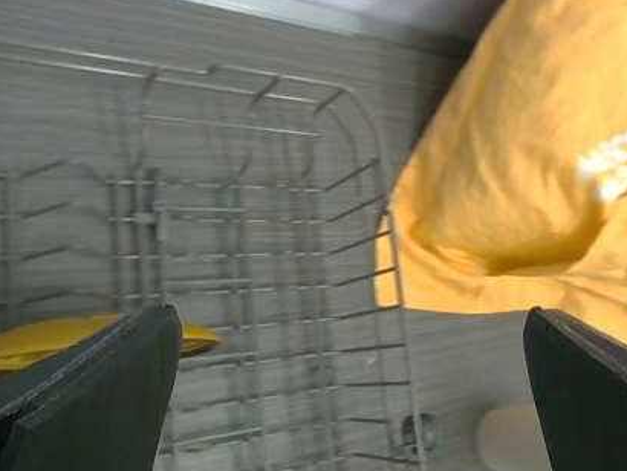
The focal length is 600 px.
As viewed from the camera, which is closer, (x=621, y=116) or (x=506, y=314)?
(x=621, y=116)

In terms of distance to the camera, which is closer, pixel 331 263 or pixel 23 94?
pixel 23 94

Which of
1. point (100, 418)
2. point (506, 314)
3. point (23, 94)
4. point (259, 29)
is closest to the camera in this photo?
point (100, 418)

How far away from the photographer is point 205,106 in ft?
1.694

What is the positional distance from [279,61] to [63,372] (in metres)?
0.501

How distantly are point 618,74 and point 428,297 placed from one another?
0.271 meters

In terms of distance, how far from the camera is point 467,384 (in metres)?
0.599

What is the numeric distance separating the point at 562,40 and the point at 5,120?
453 millimetres

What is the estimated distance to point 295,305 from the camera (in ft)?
1.704

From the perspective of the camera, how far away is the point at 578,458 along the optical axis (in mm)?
108

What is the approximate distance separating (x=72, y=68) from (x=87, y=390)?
42.0 cm

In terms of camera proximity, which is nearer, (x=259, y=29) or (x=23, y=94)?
(x=23, y=94)

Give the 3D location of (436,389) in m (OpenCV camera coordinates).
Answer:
(0.121, 0.150, 0.578)

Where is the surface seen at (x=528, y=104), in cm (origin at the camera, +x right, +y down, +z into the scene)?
(19.4, -11.8, 52.8)

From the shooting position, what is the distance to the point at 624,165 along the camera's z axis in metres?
0.522

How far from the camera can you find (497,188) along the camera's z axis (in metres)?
0.544

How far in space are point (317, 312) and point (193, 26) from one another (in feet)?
0.881

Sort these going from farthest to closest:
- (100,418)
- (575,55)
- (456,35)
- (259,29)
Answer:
(456,35)
(259,29)
(575,55)
(100,418)

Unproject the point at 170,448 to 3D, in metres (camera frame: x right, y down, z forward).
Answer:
(-0.103, 0.155, 0.443)

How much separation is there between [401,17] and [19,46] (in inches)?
15.32

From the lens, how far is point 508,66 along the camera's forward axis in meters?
0.546

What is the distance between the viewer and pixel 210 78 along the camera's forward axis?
52.6cm

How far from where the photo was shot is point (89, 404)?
0.102 metres
